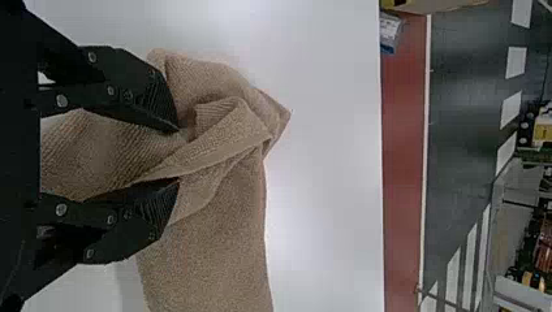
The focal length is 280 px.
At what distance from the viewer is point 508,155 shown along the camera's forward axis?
20.312 feet

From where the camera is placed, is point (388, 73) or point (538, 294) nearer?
point (388, 73)

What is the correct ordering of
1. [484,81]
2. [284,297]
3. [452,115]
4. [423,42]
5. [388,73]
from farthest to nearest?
[484,81] > [452,115] > [423,42] > [388,73] > [284,297]

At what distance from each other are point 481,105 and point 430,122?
2009mm

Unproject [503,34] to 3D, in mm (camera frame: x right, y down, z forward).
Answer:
(3742, -1990, 4601)

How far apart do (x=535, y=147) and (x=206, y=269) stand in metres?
8.960

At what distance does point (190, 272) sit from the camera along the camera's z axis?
0.768 feet

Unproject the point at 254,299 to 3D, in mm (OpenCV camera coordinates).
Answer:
(-21, 144, 278)

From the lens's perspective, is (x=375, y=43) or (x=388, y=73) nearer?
(x=375, y=43)

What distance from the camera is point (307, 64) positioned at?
0.345 meters

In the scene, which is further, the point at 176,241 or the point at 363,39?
the point at 363,39

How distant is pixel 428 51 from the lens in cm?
263.2

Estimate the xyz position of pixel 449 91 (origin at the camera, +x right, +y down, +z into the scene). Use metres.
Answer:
(1.951, -0.712, 3.142)

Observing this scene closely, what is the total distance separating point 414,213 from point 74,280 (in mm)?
3092

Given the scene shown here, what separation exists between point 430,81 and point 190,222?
10.014 feet

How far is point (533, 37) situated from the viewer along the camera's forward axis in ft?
21.351

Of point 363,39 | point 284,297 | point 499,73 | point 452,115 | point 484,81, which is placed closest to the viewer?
point 284,297

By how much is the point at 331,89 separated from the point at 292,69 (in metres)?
0.077

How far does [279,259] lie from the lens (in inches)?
13.85

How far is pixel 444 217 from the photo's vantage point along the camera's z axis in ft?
11.609

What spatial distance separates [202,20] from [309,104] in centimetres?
16.1

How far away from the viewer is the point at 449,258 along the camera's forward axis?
3876mm

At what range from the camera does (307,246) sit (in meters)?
0.388
